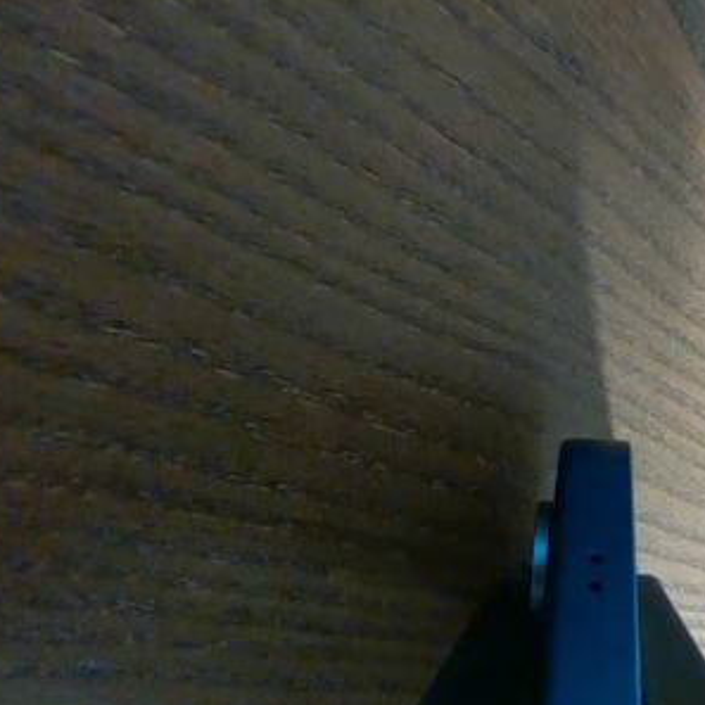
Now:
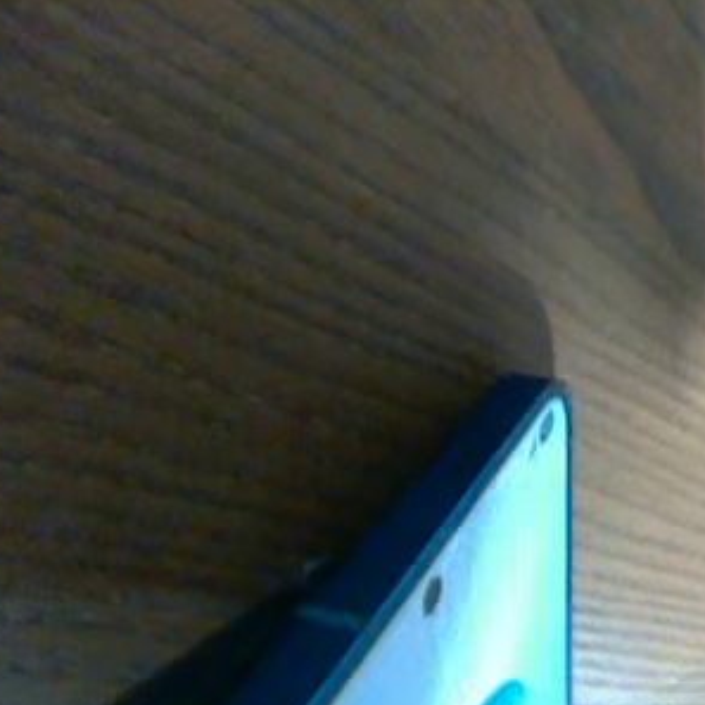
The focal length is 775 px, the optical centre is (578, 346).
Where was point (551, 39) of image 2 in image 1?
out of view
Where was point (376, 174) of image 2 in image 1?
[447, 115]
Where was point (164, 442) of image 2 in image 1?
[190, 447]
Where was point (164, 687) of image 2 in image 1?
on the gripper
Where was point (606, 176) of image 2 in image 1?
[698, 128]
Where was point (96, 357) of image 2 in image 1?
[104, 341]
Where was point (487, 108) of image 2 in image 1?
[576, 37]
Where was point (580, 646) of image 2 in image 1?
hidden
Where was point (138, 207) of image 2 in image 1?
[159, 147]
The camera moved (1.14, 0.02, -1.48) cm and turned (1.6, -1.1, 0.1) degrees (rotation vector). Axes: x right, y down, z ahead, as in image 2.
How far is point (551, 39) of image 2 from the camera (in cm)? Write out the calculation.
Same point in image 1: out of view, so can't triangulate
Depth ≈ 8.9 cm
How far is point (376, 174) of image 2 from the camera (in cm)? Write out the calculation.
Same point in image 1: (447, 115)
Lens distortion: small
With the camera's turn undone = (447, 115) rotated by (-1.6, 1.1, -0.1) degrees = (463, 139)
Parallax in x = 463 − 376 = 87 px
Pixels from centre = 463 − 578 = -115 px
Depth = (focal length × move right − pixels from centre × move ahead) ÷ parallax = (775 × 1.14 − (-115) × (-1.48)) ÷ 87 = (883.5 − 170.2) ÷ 87 = 713.3 ÷ 87 = 8.2 cm
